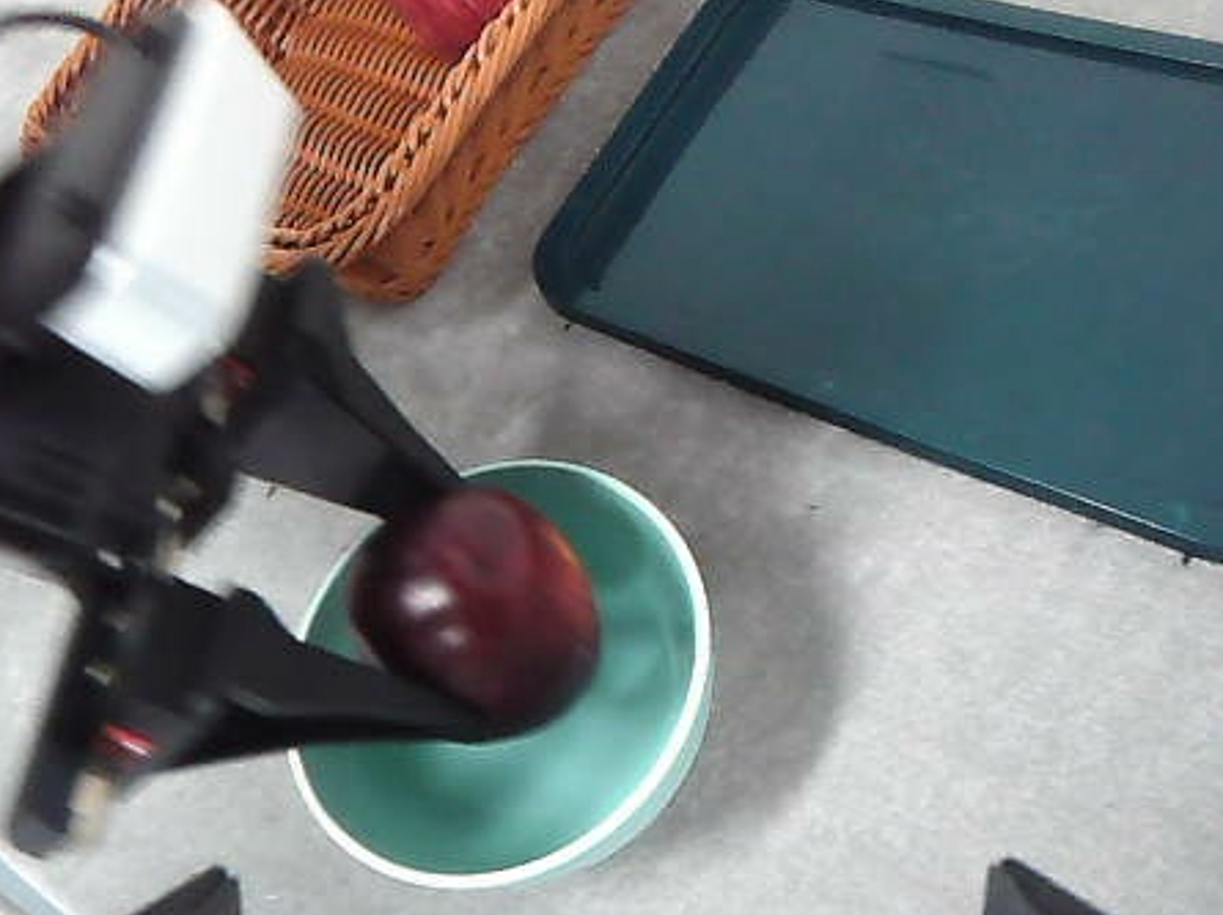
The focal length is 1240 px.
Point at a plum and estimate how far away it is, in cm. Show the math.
Pixel: (487, 603)
Endpoints: (399, 525), (574, 700)
Size in pixels = sqrt((574 - 399)**2 + (700 - 525)**2) = 247 px
Actual size ~ 6.2 cm
Depth = focal length * actual size / size in pixels = 1240 * 6.2 / 247 = 31.1 cm
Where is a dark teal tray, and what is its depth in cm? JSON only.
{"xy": [1031, 226], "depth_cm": 38.6}
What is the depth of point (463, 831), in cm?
34.4
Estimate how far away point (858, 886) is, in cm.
32.5
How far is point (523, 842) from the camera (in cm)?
34.1
